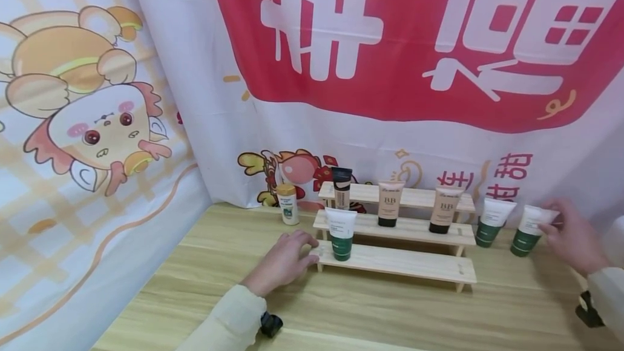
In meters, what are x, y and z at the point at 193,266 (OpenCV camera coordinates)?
(-0.237, 0.204, 0.620)

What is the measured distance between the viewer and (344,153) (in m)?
0.609

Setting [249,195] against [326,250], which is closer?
[326,250]

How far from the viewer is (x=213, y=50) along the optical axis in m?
0.545

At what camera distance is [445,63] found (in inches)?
17.64

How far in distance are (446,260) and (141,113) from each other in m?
0.633

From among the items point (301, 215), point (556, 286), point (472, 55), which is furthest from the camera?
point (301, 215)

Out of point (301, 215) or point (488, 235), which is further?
point (301, 215)

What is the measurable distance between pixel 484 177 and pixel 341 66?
1.230 ft

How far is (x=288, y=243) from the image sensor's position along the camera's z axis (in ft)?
1.684

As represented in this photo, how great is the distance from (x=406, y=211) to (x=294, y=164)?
0.913 feet

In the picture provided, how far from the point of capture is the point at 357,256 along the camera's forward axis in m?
0.567

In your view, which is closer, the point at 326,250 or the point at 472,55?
the point at 472,55

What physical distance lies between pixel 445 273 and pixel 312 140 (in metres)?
0.378

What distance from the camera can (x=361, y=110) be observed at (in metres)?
0.524

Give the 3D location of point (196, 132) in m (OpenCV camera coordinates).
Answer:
(-0.250, -0.104, 0.651)

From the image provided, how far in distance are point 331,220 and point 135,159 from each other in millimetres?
373

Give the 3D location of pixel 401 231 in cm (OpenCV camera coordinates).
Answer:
(17.5, 12.0, 55.8)

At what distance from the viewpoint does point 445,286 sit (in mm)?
529

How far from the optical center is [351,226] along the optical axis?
48.9 cm

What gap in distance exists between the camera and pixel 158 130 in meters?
0.596

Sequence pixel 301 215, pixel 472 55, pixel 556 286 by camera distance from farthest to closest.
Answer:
pixel 301 215
pixel 556 286
pixel 472 55

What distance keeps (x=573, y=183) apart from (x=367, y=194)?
1.305ft
